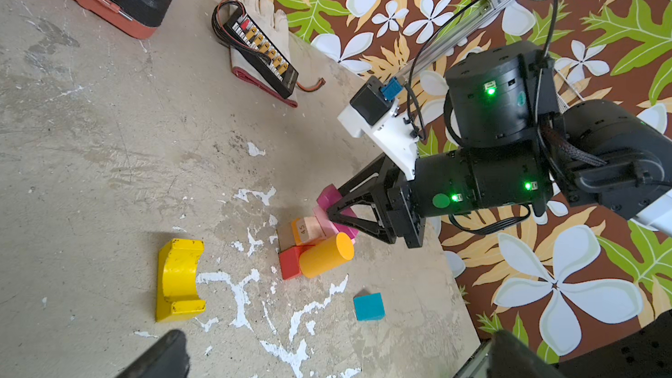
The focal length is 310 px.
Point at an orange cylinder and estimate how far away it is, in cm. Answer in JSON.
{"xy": [332, 251], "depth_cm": 32.6}
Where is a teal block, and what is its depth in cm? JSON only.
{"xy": [369, 305], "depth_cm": 43.9}
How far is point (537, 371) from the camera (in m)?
0.075
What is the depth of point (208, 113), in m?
0.388
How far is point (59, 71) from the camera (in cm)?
27.7
